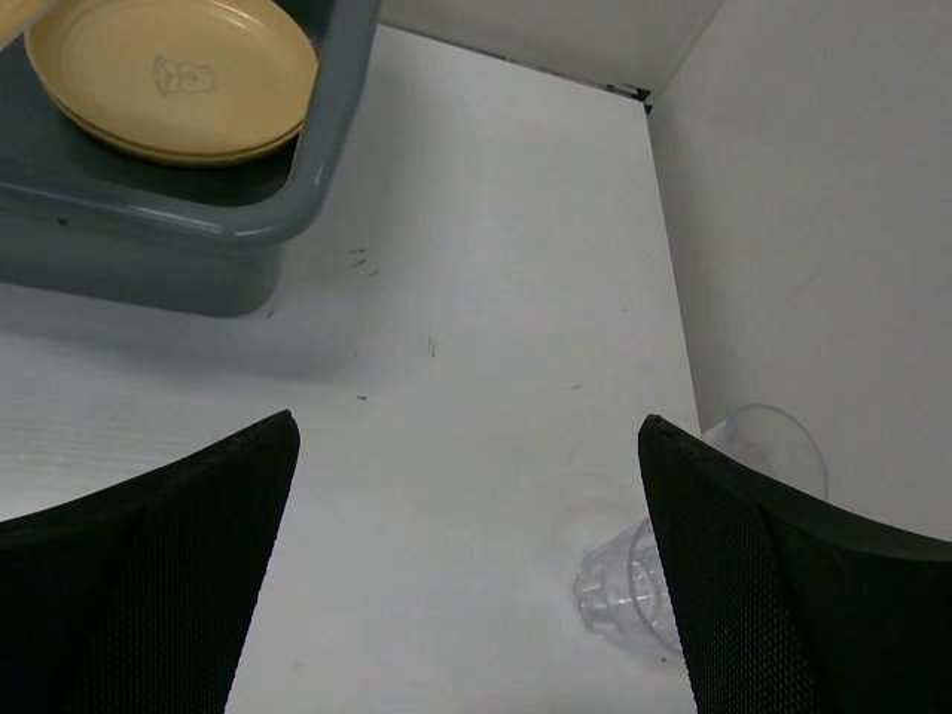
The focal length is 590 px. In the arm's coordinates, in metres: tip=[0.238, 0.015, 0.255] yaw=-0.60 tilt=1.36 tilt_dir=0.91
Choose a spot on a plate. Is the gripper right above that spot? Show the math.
Plate: at (176, 78)
Where the gripper would land: (368, 562)
Error right in the image: about -0.187 m
Error up in the image: about 0.344 m
Image right, in the arm's axes = (cos(yaw), sin(yaw)) = (cos(-0.60), sin(-0.60)) = (0.825, -0.565)
Image up, in the arm's axes = (-sin(yaw), cos(yaw)) = (0.565, 0.825)
Move = error right * image right + error up * image up = -0.187 * (0.825, -0.565) + 0.344 * (0.565, 0.825) = (0.040, 0.389) m
Goal = tip + move = (0.238, 0.015) + (0.040, 0.389) = (0.278, 0.404) m
Length of the move = sqrt(0.040^2 + 0.389^2) = 0.391 m
Lined up (within 0.02 m)? 0.391 >= 0.02, so no
